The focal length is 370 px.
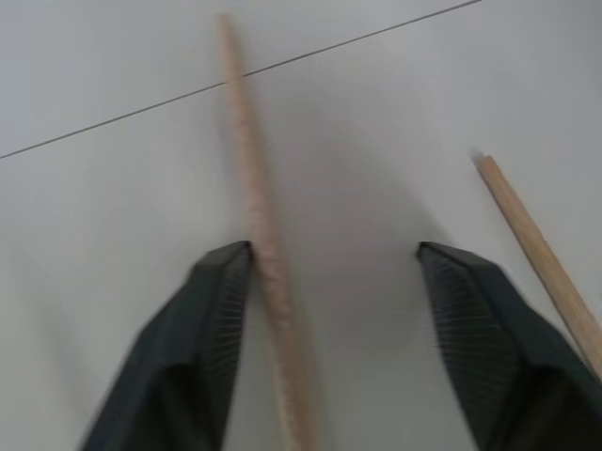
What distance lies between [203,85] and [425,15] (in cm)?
7.9

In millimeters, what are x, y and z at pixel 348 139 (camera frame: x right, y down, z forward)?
(14, -26, 111)

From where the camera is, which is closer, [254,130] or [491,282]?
[491,282]

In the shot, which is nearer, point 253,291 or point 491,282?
point 491,282

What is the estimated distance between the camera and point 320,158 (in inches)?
4.23

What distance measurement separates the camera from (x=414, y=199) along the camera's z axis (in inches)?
4.16

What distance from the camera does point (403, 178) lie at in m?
0.108

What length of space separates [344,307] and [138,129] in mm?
82

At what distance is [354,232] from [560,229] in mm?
58

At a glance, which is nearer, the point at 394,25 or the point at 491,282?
the point at 491,282

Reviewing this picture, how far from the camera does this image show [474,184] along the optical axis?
10.7cm

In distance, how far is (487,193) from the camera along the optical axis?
10.6 cm

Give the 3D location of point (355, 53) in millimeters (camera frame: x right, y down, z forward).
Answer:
(18, -57, 121)

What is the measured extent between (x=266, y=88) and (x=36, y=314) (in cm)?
9.0

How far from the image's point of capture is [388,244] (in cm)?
10.1

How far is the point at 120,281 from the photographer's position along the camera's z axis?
97 millimetres

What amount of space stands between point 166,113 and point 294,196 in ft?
0.161

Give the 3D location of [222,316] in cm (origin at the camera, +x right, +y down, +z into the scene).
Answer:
(-1.5, 1.7, 7.1)

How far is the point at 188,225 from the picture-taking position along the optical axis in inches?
3.94

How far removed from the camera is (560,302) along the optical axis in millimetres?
98

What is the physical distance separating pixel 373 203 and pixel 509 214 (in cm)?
3.9
